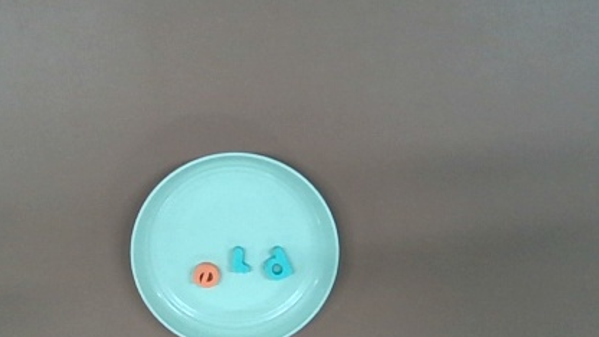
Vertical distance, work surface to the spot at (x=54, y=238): 0.0 inches.
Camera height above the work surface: 20.9 inches.
